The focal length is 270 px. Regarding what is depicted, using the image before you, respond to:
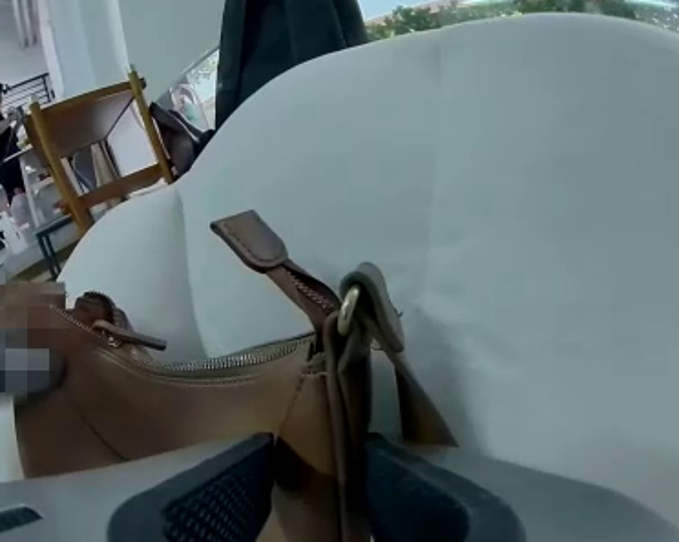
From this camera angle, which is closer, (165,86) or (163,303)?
(163,303)

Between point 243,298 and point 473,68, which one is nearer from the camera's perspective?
point 473,68

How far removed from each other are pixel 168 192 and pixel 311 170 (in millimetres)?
186

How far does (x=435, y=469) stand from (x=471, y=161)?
0.378ft

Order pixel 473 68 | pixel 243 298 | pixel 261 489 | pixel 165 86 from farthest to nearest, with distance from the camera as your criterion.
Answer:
pixel 165 86 → pixel 243 298 → pixel 473 68 → pixel 261 489

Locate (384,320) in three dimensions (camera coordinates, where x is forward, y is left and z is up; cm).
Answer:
(9.6, -1.6, -1.7)

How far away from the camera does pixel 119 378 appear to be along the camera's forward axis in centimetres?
13.4

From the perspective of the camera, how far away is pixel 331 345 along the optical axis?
96 millimetres

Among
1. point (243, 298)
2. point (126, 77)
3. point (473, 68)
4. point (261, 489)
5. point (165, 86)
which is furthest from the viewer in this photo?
point (126, 77)

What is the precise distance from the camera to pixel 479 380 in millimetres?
91

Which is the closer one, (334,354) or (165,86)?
(334,354)

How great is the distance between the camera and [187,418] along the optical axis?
0.121 meters

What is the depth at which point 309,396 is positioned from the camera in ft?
0.306

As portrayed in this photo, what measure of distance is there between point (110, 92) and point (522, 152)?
2.526 feet

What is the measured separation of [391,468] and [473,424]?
3.6 cm

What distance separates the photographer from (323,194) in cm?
14.7

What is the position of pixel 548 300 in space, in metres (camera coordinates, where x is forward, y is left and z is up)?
(0.083, -0.072, -0.009)

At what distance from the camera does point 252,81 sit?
0.425 meters

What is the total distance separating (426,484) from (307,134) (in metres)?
0.180

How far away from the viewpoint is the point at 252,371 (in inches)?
4.37

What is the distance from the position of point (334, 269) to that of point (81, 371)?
185mm

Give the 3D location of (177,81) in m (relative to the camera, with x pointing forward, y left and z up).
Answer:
(0.809, 0.569, 0.704)

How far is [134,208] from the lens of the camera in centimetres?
25.1
